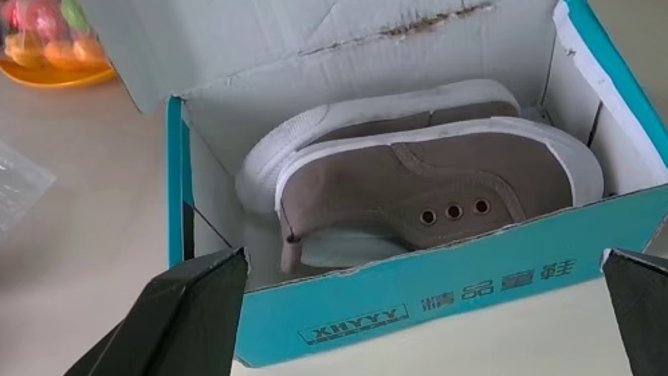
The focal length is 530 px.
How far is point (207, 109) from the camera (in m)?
0.28
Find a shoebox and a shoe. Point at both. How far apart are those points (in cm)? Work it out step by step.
Shoebox: pixel (244, 20), depth ~ 25.2 cm
Shoe: pixel (456, 181), depth ~ 23.9 cm
Difference in the image plane ~ 12.8 cm
Depth difference = 25.2 - 23.9 = 1.3 cm
Straight-line distance = sqrt(difference in the image plane**2 + depth difference**2) = sqrt(12.8**2 + 1.3**2) = 12.9 cm
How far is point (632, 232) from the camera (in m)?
0.22
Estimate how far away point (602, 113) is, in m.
0.24
